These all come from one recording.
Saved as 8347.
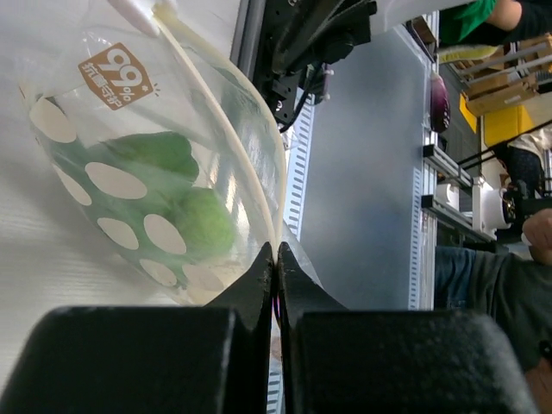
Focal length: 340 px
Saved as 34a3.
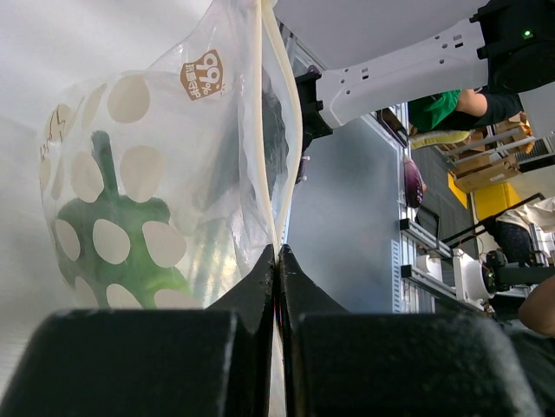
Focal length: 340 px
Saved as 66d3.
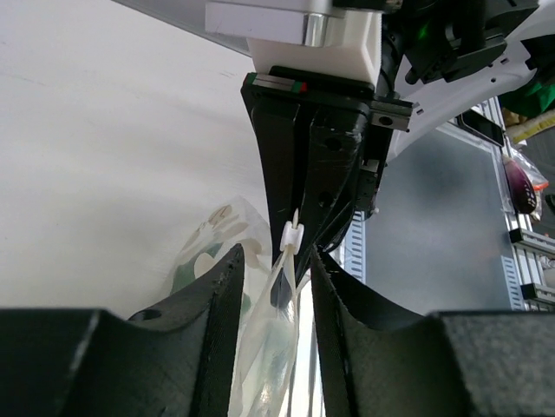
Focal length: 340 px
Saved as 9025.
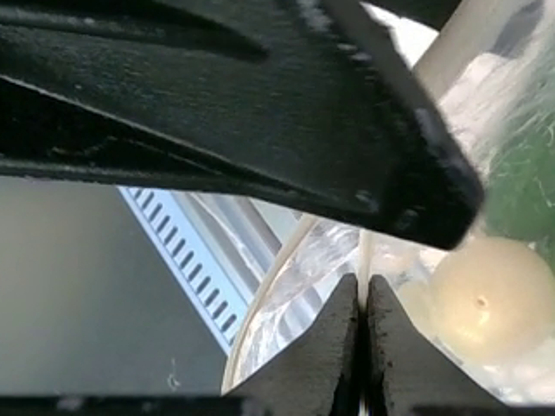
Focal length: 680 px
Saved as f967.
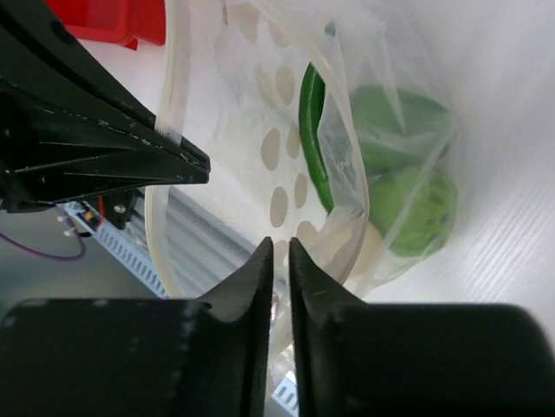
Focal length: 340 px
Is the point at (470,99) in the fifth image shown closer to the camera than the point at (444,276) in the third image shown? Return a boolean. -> True
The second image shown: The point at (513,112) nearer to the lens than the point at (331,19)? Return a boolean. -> False
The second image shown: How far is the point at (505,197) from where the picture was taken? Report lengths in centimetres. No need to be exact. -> 396 cm
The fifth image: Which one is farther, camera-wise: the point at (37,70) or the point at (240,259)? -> The point at (240,259)
